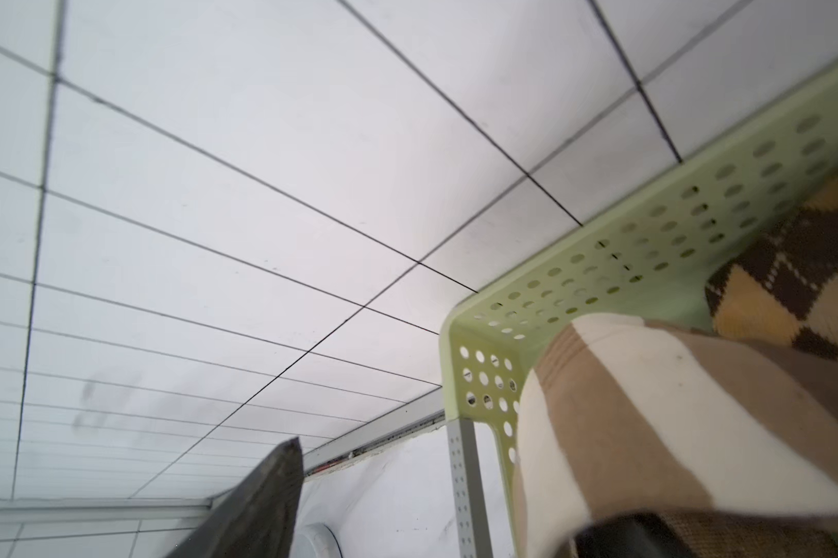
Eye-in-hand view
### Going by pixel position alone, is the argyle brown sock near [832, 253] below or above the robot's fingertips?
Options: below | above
above

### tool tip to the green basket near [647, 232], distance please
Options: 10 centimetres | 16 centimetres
16 centimetres

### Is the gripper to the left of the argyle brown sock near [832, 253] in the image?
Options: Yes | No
Yes

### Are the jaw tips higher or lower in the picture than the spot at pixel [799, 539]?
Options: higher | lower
higher

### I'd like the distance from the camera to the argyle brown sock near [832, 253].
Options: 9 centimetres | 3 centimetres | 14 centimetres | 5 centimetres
14 centimetres

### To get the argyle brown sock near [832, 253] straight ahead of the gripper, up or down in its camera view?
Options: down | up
up

